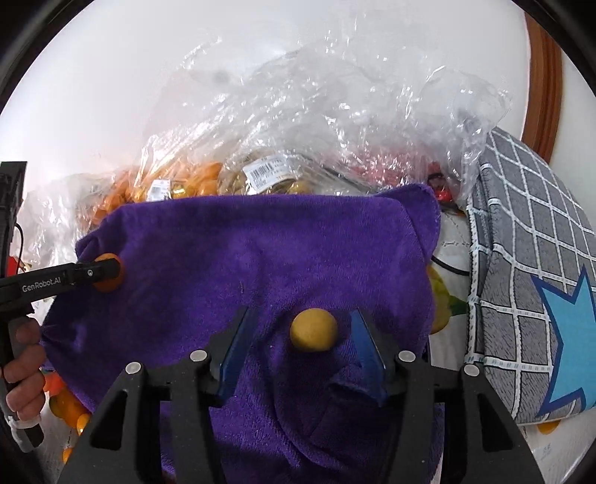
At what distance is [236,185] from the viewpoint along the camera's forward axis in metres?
0.232

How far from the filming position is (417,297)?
0.384 ft

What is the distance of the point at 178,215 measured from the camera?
0.701 feet

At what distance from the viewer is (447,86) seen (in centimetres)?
12.1

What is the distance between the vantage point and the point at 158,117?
0.249 metres

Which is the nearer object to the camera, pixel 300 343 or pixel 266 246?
pixel 300 343

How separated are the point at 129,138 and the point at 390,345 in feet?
1.594

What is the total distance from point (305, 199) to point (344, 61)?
0.458 ft

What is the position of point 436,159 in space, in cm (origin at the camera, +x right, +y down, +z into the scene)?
(12.3, -8.6, 17.1)

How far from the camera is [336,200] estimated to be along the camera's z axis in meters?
0.180

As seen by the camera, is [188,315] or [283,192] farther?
[283,192]

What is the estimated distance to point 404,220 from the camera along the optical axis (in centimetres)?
15.7

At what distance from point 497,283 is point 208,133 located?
0.352 metres

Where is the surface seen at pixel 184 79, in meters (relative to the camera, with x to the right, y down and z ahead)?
(-0.171, -0.251, 0.228)

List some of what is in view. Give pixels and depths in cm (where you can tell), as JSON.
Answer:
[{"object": "grey checked cushion", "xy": [528, 260]}, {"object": "small yellow round fruit", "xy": [314, 330], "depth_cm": 12.0}]

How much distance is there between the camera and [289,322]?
0.471 ft

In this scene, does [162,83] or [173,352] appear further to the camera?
[162,83]

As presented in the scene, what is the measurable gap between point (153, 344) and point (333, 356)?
0.435ft
